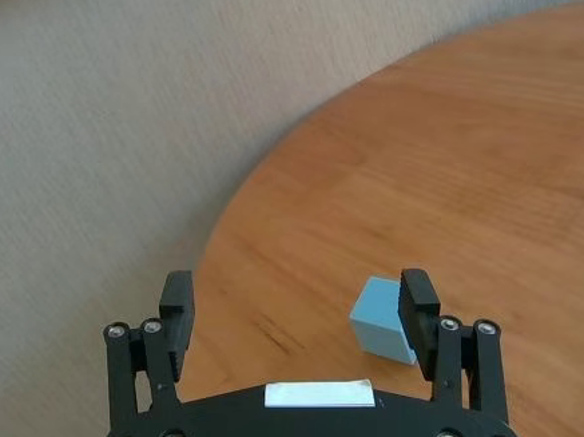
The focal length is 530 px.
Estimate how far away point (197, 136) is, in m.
0.526
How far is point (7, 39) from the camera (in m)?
0.432
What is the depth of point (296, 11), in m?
0.514
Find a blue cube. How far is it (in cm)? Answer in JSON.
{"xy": [374, 321], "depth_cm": 27.4}
